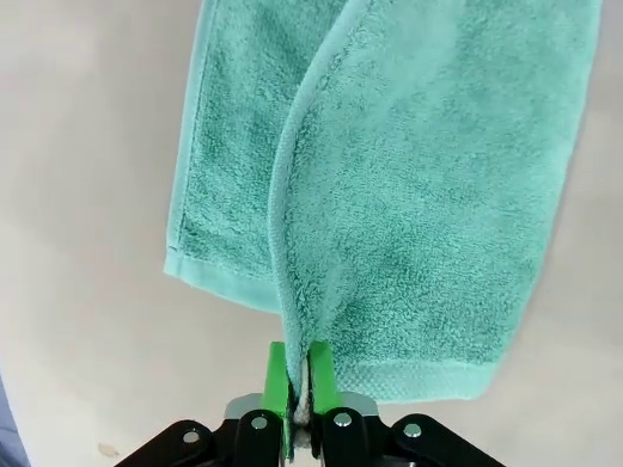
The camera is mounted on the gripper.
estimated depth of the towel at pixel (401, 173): 18.9 cm
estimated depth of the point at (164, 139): 20.4 cm
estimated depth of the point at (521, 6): 16.5 cm
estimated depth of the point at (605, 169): 19.0 cm
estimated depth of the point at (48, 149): 21.0 cm
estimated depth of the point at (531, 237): 20.1 cm
